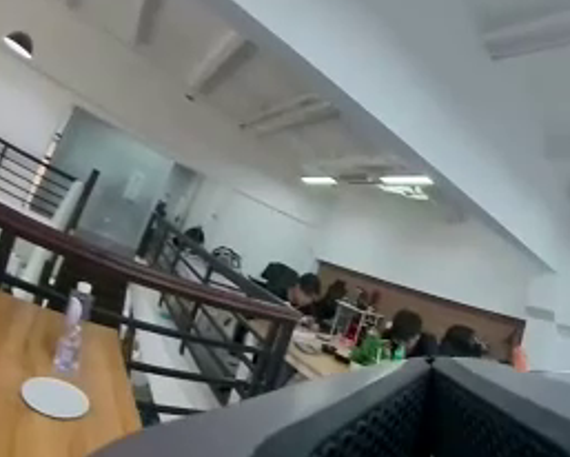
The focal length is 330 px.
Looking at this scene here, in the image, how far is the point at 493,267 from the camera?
396.0 centimetres

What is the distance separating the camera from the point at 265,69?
4.578m

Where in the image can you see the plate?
(56, 395)

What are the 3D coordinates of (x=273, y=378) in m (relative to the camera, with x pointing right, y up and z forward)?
(-0.085, -0.725, 1.662)

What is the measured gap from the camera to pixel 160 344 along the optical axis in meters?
3.070

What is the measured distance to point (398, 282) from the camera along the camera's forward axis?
5.295 metres

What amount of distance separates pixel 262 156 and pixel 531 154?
547.0cm

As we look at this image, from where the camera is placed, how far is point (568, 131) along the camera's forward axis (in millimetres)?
2337

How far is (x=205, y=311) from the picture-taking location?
105.78 inches

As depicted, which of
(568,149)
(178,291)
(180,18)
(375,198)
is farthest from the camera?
(375,198)

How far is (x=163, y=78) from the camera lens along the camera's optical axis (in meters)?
6.156

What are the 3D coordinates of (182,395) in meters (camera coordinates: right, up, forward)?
(-0.848, -1.273, 2.663)

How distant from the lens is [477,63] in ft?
6.682

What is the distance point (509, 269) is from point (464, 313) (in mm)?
902

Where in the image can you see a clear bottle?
(69, 325)

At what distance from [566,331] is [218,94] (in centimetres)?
653.7

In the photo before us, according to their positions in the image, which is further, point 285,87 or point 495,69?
point 285,87

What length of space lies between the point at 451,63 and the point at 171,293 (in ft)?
7.003

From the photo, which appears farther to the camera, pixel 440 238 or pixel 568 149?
pixel 440 238
